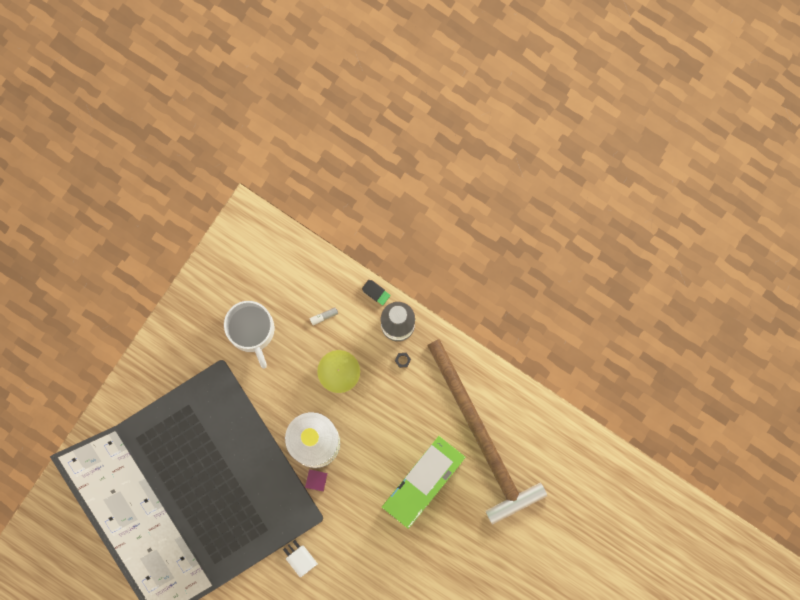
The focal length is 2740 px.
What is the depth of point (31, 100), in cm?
561.2
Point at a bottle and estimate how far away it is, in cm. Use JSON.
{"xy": [312, 440], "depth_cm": 453.2}
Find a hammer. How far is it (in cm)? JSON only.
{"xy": [485, 443], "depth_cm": 481.7}
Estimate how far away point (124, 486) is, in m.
4.757
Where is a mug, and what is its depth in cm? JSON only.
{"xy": [249, 328], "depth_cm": 485.5}
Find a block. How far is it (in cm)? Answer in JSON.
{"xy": [316, 480], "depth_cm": 480.4}
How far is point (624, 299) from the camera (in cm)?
557.8
